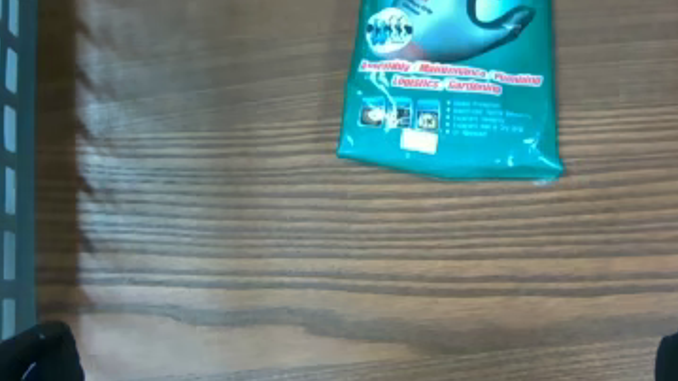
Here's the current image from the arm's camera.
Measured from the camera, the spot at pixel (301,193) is 0.393 meters away.
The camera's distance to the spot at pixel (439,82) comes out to 0.377 meters.
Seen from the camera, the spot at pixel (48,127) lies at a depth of 0.413 meters.
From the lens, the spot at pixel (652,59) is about 0.391 meters away.
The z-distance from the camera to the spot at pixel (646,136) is 0.383 meters.
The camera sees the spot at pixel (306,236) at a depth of 0.388 meters.
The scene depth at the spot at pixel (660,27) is 0.394 meters.
